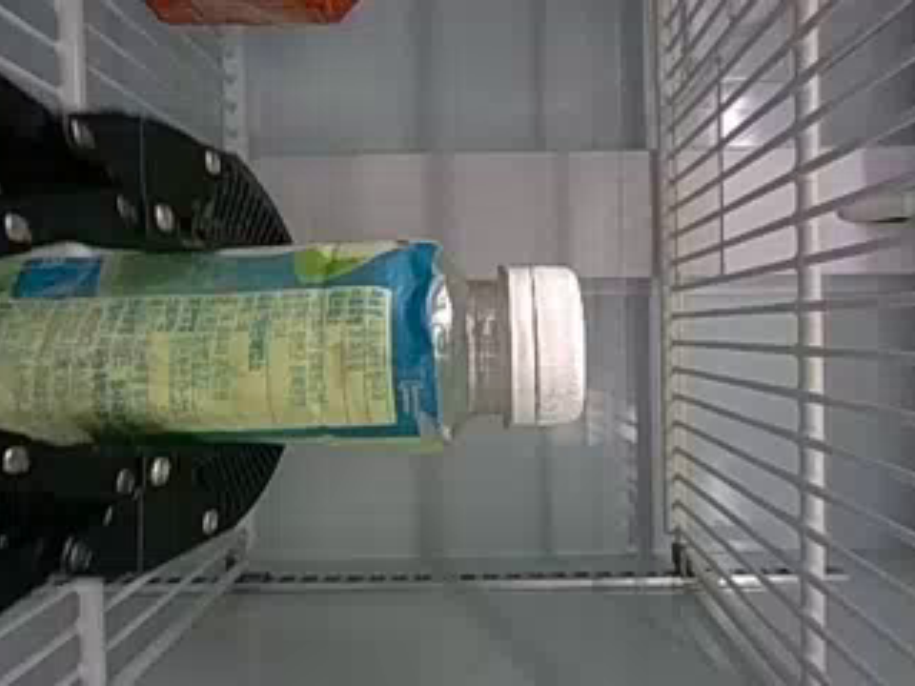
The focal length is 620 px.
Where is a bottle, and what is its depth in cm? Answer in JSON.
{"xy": [324, 344], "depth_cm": 13.0}
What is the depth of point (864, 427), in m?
0.42
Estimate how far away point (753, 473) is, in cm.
41.9
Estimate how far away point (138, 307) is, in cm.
13.7
